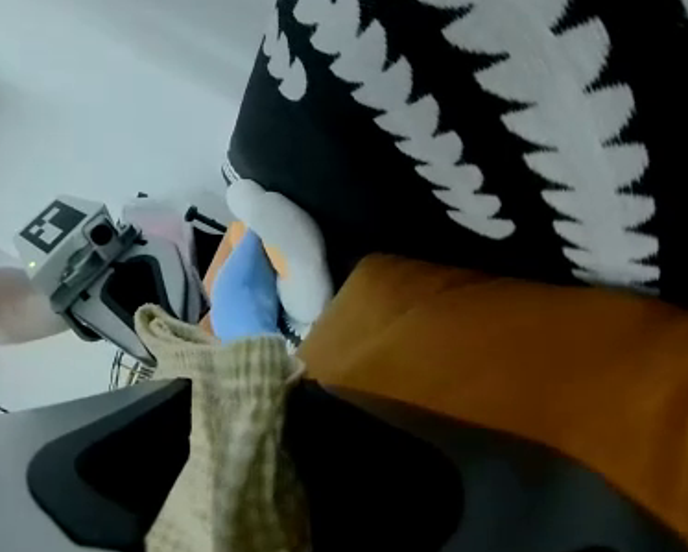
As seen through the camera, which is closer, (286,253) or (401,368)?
(401,368)

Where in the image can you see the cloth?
[222, 517]

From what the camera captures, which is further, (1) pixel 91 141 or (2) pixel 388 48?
(1) pixel 91 141

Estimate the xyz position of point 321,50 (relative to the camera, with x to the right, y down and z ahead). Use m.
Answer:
(-0.004, -0.111, 0.116)

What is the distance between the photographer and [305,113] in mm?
179

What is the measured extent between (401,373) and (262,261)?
445mm

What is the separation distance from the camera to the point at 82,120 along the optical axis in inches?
32.26

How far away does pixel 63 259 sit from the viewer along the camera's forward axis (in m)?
0.145

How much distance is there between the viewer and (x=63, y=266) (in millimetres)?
147

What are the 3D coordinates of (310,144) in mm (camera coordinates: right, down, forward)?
(-23, -107, 216)

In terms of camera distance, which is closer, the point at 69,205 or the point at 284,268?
the point at 69,205

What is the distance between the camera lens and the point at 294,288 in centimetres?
49.1

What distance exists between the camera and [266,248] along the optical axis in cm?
54.7

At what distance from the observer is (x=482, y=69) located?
0.079 meters

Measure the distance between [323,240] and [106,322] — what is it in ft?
1.035

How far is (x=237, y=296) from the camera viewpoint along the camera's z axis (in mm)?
543

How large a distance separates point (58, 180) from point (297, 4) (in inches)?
77.75

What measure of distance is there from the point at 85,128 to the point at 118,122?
9.22 inches
